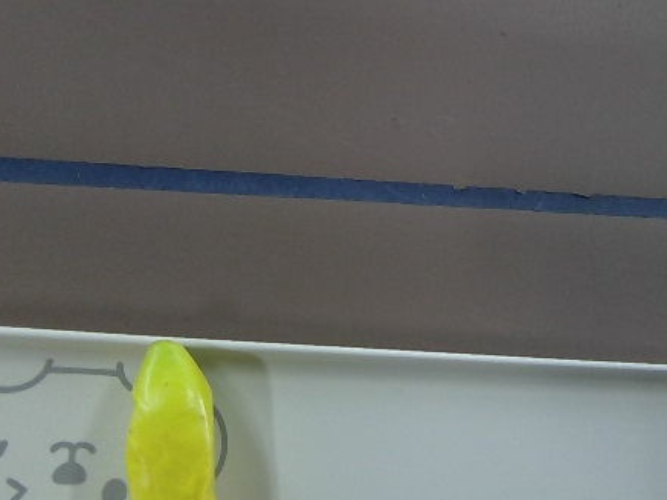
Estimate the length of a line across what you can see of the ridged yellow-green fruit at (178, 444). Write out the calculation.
Physical size ~ 3.0 cm
Edges: (127, 446), (214, 443)
Size in the image = sqrt((214 - 127)**2 + (446 - 443)**2) = 87 px
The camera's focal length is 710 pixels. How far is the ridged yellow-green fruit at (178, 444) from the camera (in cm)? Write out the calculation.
Distance = focal length * physical size / size in the image = 710 * 3.0 / 87 = 24.5 cm
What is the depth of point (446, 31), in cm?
34.1
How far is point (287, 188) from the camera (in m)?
0.310
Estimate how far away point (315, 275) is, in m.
0.307
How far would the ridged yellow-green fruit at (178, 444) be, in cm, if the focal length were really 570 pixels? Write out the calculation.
Distance = focal length * physical size / size in the image = 570 * 3.0 / 87 = 19.7 cm
